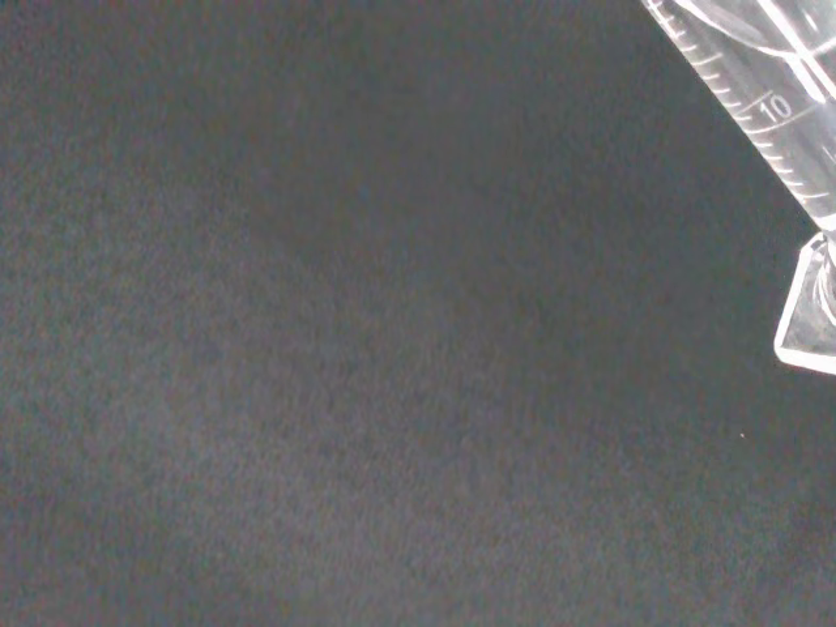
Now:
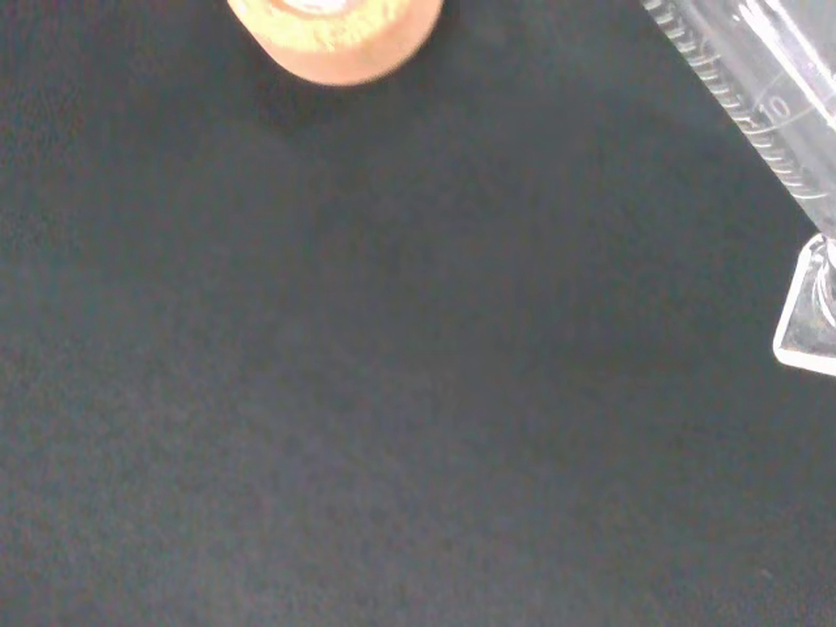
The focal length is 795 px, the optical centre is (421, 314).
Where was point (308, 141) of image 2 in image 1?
out of view
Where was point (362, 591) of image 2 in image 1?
[326, 442]
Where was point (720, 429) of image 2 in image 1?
[707, 289]
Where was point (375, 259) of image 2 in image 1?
[348, 88]
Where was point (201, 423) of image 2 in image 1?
[152, 265]
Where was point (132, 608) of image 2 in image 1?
[81, 453]
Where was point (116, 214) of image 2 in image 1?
[46, 19]
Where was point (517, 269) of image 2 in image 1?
[507, 108]
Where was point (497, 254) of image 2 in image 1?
[485, 89]
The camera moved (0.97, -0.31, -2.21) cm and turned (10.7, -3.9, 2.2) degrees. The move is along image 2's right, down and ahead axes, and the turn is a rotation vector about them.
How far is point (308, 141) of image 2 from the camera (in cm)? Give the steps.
Same point in image 1: out of view, so can't triangulate
Depth by eye: about 30.6 cm
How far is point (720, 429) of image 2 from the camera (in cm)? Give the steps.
Same point in image 1: (707, 289)
Lens distortion: small
With the camera's turn undone = (707, 289) rotated by (-10.7, 3.9, -2.2) degrees = (775, 427)
Shift in x = 775 - 720 = 55 px
Pixels from centre = 775 - 421 = 354 px
Depth = (focal length * move right - pixels from centre * move ahead) / shift = (795 * 0.97 - 354 * (-2.21)) / 55 = (771.15 - (-782.34)) / 55 = 1553.49 / 55 = 28.2 cm
